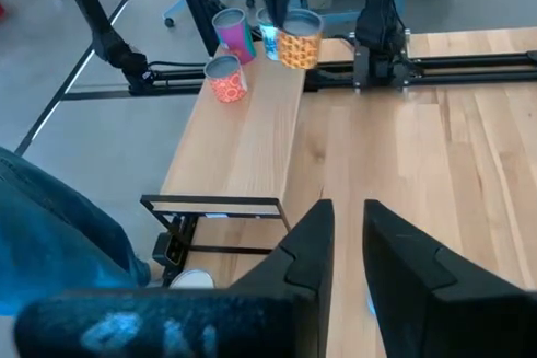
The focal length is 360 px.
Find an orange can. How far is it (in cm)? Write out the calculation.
Pixel: (224, 77)
Endpoints: (218, 57), (232, 101)
Size in pixels = sqrt((232 - 218)**2 + (101 - 57)**2) = 46 px
Physical size ~ 8.1 cm
Distance from the camera = focal length * physical size / size in pixels = 360 * 8.1 / 46 = 63.4 cm
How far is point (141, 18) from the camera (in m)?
2.99
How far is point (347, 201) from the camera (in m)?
0.66
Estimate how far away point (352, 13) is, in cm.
219.3
